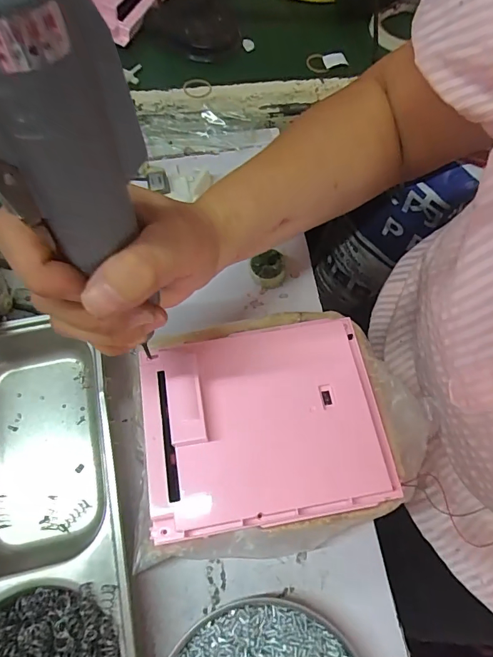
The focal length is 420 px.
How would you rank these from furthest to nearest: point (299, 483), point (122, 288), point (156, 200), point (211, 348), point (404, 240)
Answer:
point (404, 240) > point (211, 348) > point (299, 483) > point (156, 200) > point (122, 288)

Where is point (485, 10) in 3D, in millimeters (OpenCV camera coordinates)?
(125, -167, 218)

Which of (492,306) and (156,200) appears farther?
(492,306)

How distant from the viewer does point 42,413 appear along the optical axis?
32.0 cm

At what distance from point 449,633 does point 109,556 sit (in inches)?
11.89

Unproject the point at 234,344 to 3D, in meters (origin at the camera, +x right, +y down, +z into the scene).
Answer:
(-0.009, 0.011, 0.297)

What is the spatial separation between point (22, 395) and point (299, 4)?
0.578 meters

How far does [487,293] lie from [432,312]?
49 millimetres

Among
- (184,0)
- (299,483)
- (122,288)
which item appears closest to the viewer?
(122,288)

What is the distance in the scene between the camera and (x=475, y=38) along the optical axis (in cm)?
22.4

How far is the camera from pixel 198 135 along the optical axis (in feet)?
1.422

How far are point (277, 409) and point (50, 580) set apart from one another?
173mm

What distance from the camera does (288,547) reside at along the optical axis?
0.268 m

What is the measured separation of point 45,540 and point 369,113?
14.87 inches

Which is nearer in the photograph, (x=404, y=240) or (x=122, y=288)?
(x=122, y=288)

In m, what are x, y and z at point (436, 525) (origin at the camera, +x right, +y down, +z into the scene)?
(0.154, 0.159, 0.337)

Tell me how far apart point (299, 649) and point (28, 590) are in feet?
0.559

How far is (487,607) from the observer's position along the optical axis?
0.329 m

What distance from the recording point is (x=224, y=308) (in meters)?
0.373

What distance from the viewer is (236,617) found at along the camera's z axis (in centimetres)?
26.0

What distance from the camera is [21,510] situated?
29.3 cm

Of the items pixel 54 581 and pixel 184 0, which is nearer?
pixel 54 581

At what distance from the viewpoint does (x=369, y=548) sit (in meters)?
0.294
